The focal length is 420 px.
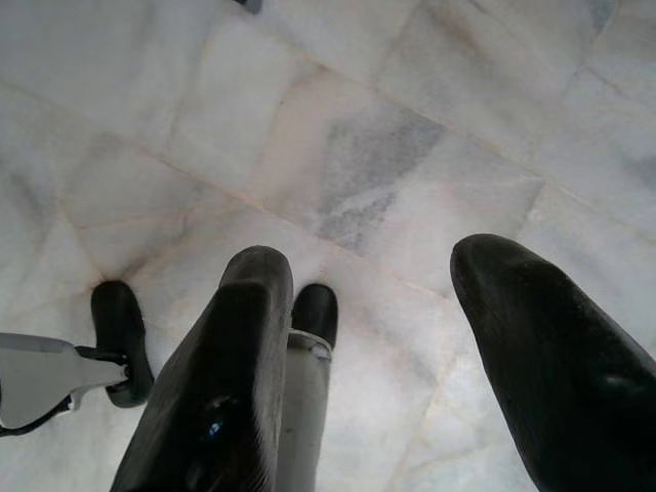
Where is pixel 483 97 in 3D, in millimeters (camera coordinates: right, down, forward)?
(249, -232, 667)

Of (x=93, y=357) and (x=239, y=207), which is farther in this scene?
(x=239, y=207)

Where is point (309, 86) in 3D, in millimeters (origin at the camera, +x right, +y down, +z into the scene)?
(-33, -252, 672)

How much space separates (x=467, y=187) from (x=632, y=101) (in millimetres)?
304

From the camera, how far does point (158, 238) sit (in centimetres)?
66.4

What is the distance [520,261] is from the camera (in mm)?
81

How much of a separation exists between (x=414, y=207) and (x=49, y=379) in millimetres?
520

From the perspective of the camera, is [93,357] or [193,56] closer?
[93,357]

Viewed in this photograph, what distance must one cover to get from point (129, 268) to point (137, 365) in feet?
0.516

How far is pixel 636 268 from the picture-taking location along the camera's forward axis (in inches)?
25.77

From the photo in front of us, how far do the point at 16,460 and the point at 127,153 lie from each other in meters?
0.522

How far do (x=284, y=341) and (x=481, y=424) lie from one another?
0.660 metres

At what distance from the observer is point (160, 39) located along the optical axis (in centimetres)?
68.2

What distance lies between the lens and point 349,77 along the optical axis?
672 mm

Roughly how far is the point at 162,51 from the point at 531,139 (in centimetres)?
61.9

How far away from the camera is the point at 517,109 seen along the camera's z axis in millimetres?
667

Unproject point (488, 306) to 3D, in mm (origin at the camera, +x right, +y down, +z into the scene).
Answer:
(32, 13, 83)

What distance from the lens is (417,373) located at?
64.7 centimetres

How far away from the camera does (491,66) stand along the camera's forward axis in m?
0.671

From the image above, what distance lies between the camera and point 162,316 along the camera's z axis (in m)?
0.660

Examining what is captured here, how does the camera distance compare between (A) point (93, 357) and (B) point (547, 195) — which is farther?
(B) point (547, 195)
